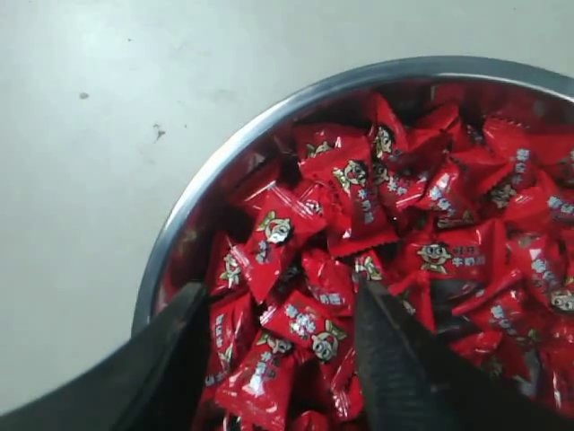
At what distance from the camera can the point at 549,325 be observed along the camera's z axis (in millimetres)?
173

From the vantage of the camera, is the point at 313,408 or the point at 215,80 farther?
the point at 215,80

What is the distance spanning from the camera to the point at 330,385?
181 mm

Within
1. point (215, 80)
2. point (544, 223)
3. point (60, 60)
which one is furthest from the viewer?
point (60, 60)

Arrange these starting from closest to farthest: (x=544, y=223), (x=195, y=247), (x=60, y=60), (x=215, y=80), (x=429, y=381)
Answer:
(x=429, y=381), (x=544, y=223), (x=195, y=247), (x=215, y=80), (x=60, y=60)

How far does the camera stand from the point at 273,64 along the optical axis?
22.2cm

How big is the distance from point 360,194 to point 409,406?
10.8 cm

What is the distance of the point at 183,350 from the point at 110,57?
20.1 centimetres

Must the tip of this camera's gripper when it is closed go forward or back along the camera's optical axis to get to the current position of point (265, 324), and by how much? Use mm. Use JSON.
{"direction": "forward", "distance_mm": 68}

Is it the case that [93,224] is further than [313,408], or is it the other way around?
[93,224]

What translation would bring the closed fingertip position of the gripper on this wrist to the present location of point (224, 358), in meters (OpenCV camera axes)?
(-0.025, 0.035, 0.064)

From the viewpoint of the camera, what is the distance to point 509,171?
17.8cm

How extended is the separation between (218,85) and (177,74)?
2.4 centimetres

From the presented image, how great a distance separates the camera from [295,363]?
7.08 inches

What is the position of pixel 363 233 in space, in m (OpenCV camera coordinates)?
(0.032, 0.015, 0.181)

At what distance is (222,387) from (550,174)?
0.151 meters

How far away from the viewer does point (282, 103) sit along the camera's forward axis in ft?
0.594

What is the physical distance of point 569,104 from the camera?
0.519 feet

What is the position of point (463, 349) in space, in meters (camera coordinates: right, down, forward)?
(0.071, 0.061, 0.178)

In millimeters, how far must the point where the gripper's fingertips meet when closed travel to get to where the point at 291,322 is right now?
65

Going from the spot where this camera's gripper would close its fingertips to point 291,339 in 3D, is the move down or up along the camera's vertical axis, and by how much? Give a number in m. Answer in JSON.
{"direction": "down", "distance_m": 0.027}

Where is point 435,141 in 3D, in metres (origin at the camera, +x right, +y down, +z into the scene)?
(0.060, -0.022, 0.178)

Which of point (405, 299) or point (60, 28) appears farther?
point (60, 28)

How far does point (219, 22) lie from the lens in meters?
0.230

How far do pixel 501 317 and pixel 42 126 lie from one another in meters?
0.247

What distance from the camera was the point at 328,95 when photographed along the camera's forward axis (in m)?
0.177

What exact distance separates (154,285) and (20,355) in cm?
11.4
